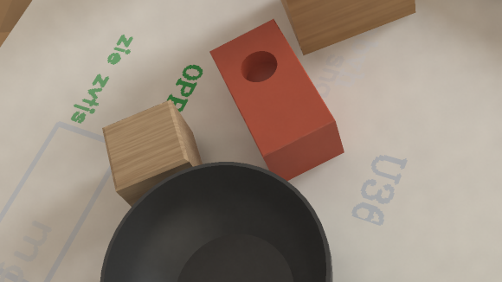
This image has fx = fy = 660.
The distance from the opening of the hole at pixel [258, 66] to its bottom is 1.0 cm.
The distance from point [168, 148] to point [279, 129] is 4.7 cm.
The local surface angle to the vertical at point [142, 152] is 90 degrees.
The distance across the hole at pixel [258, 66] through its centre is 1.6 cm.
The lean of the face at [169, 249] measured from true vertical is 46 degrees.
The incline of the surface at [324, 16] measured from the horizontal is 90 degrees.
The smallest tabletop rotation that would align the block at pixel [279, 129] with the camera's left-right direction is 67 degrees.
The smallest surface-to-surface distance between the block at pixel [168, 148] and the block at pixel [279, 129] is 2.5 cm.
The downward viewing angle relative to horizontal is 59 degrees.
